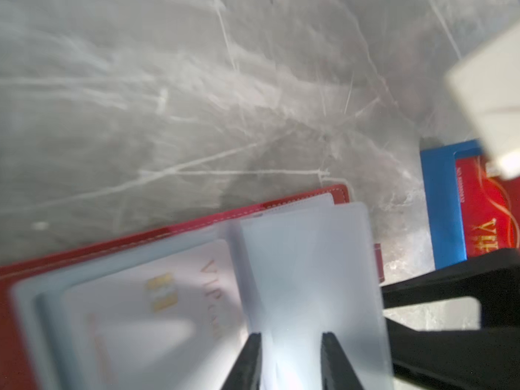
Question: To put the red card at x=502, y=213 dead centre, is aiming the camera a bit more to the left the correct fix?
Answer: no

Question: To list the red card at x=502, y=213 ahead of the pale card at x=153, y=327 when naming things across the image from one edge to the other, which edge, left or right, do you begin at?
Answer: right

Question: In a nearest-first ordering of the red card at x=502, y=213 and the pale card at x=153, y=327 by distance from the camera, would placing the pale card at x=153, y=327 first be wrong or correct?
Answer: correct

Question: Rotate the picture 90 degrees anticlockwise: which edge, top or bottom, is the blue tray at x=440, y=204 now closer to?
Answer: top

